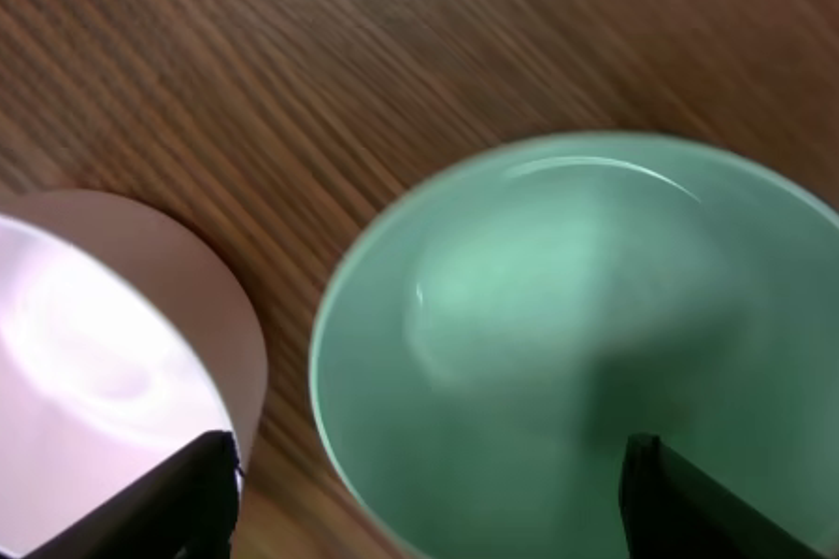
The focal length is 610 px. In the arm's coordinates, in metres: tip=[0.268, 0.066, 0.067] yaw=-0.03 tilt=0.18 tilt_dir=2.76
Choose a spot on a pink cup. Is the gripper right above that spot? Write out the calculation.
Pink cup: at (47, 329)
Going straight down, the gripper lands at: (479, 262)
Error right in the picture: about -0.144 m
Error up in the picture: about -0.036 m
Picture right, in the arm's axes = (cos(yaw), sin(yaw)) = (cos(-0.03), sin(-0.03)) = (1.000, -0.030)
Picture up, in the arm's axes = (-sin(yaw), cos(yaw)) = (0.030, 1.000)
Move = error right * picture right + error up * picture up = -0.144 * (1.000, -0.030) + (-0.036) * (0.030, 1.000) = (-0.145, -0.032) m
Target = tip + move = (0.268, 0.066) + (-0.145, -0.032) = (0.123, 0.034) m
Length of the move = sqrt((-0.145)^2 + (-0.032)^2) = 0.148 m
Lined up (within 0.02 m)? 0.148 >= 0.02, so no
